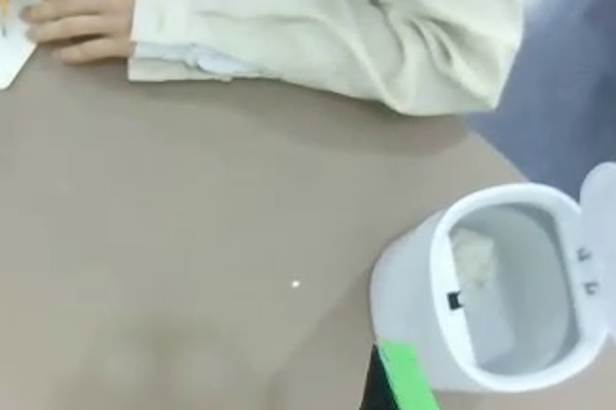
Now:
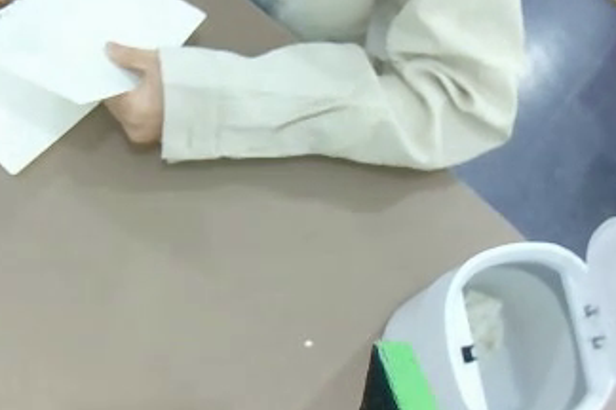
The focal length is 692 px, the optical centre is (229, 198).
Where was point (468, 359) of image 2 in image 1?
[454, 306]
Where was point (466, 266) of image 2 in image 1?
[455, 208]
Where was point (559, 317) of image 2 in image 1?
[552, 259]
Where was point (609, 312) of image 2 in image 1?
[602, 259]
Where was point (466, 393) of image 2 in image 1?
[452, 342]
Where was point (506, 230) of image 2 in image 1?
[500, 164]
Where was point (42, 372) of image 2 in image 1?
[27, 321]
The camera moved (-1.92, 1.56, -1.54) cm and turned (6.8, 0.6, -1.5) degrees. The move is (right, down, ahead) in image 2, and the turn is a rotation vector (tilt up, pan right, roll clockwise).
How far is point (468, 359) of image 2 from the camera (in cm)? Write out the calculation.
Match in image 1: (454, 306)
Lens distortion: too large to triangulate
Depth by eye ≈ 41.4 cm
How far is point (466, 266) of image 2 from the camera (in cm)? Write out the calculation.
Match in image 1: (455, 208)
Lens distortion: too large to triangulate
Depth by eye ≈ 42.9 cm
